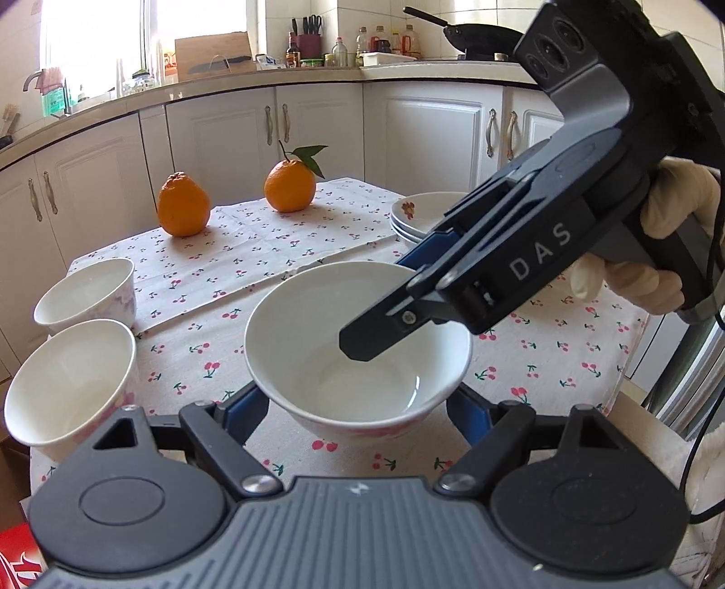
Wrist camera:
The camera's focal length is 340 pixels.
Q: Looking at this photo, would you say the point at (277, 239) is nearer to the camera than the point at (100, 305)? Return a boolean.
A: False
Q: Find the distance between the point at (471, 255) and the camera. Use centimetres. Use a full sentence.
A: Seen from the camera, the point at (471, 255) lies at a depth of 9.2 cm.
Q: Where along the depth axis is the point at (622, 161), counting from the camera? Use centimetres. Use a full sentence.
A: Relative to the camera, the point at (622, 161) sits at a depth of 7.0 cm.
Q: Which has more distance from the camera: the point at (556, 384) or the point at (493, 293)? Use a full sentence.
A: In terms of distance to the camera, between the point at (493, 293) and the point at (556, 384) the larger belongs to the point at (556, 384).
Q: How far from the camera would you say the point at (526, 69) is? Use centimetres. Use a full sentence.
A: The distance from the camera to the point at (526, 69) comes out to 13.5 cm.
